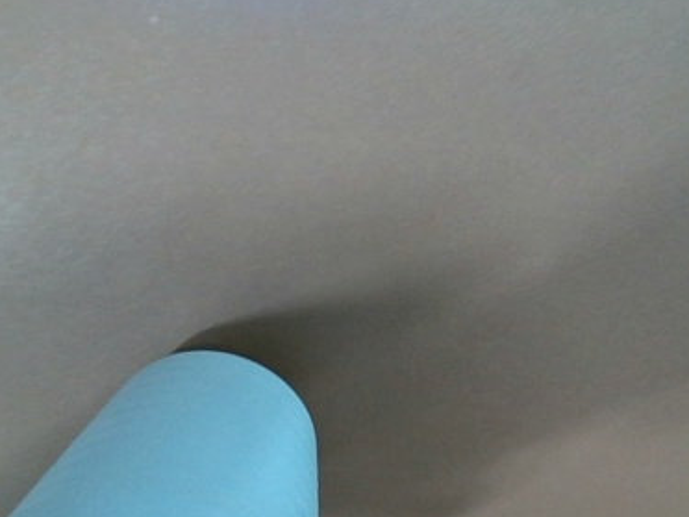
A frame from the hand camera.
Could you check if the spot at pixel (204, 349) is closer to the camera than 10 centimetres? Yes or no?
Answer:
No
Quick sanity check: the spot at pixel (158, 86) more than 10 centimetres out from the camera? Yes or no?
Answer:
Yes
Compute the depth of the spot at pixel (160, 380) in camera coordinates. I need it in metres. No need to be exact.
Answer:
The camera is 0.18 metres from the spot at pixel (160, 380).
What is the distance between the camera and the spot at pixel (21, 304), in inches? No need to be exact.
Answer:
The spot at pixel (21, 304) sits about 8 inches away.
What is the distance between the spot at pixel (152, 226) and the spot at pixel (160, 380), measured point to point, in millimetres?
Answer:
The distance is about 44 millimetres.
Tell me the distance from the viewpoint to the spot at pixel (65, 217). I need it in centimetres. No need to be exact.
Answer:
Roughly 20 centimetres.
